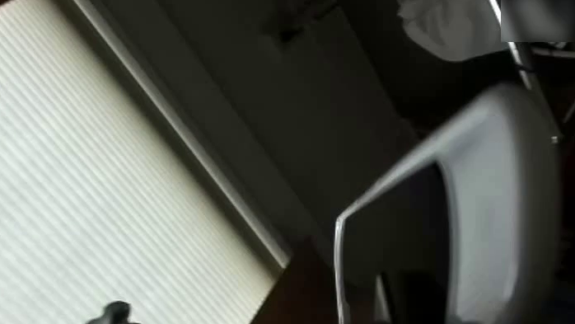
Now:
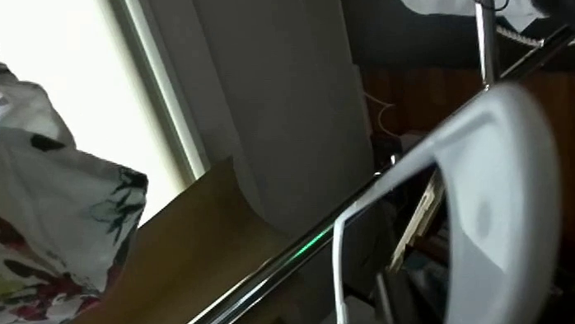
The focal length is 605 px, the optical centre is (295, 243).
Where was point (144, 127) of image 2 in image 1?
[221, 234]
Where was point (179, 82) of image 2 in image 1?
[242, 182]
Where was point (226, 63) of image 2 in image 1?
[278, 149]
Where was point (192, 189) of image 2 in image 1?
[281, 280]
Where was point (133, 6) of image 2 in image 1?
[183, 131]
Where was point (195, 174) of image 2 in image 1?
[281, 264]
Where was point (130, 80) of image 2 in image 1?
[198, 196]
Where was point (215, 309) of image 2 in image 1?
out of view
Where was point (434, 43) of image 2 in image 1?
[476, 82]
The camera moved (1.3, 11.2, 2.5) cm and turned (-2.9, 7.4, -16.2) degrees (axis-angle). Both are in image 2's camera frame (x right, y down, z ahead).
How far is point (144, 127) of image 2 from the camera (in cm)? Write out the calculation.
In image 1: (221, 234)
Lens distortion: small
With the camera's turn undone = (221, 234) rotated by (2.9, -7.4, 16.2) degrees = (151, 171)
Shift in y = 171 − 127 = 44 px
Pixels from centre = 171 − 243 = -72 px
Depth = (focal length × move down − pixels from centre × move ahead) ÷ shift = (605 × 11.2 − (-72) × 2.5) ÷ 44 = (6776 − (-180)) ÷ 44 = 6956 ÷ 44 = 158.1 cm
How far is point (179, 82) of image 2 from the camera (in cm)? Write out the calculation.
In image 1: (242, 182)
Lens distortion: small
With the camera's turn undone = (242, 182) rotated by (2.9, -7.4, 16.2) degrees = (186, 126)
Shift in y = 126 − 82 = 44 px
Pixels from centre = 126 − 243 = -117 px
Depth = (focal length × move down − pixels from centre × move ahead) ÷ shift = (605 × 11.2 − (-117) × 2.5) ÷ 44 = (6776 − (-292.5)) ÷ 44 = 7068.5 ÷ 44 = 160.6 cm
